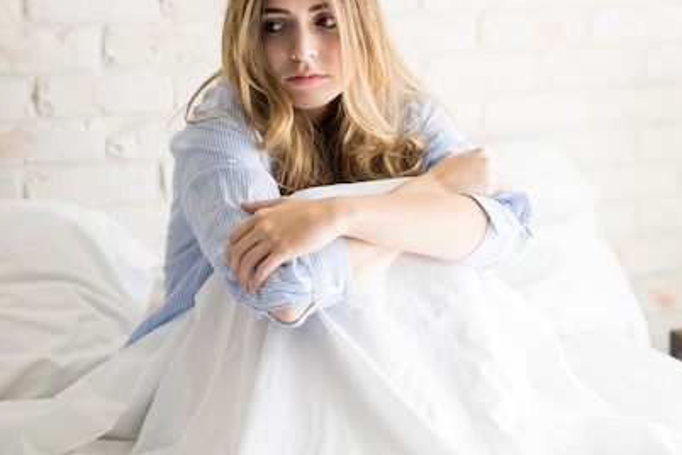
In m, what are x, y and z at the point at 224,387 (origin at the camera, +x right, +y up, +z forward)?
(-0.16, -0.22, 1.51)

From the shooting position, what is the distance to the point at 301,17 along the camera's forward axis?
163 centimetres

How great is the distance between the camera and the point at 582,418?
144 centimetres

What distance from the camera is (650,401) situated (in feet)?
5.26

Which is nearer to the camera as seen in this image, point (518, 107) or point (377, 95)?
point (377, 95)

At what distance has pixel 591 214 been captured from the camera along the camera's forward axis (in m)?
2.26

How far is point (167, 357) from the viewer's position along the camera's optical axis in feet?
5.42

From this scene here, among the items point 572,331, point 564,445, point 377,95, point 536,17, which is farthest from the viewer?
point 536,17

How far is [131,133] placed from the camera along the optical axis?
2.24m

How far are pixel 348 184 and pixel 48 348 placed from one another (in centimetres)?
61

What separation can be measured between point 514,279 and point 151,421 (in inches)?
31.5

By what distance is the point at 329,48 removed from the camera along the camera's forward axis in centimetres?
166

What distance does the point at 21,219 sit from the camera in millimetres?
1978

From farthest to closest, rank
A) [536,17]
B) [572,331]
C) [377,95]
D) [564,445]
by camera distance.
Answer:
[536,17]
[572,331]
[377,95]
[564,445]

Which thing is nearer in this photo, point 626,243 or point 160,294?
point 160,294

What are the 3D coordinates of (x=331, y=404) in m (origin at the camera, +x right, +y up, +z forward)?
(-0.01, -0.23, 1.37)

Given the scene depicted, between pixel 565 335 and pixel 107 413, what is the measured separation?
0.91 metres

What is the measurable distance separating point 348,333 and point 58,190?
3.32 feet

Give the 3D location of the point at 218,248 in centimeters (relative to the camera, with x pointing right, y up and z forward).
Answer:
(-17, -3, 150)

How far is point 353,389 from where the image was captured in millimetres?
1372

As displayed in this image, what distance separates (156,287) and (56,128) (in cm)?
38

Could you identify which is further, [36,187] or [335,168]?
[36,187]

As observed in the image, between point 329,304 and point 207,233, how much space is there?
22 cm
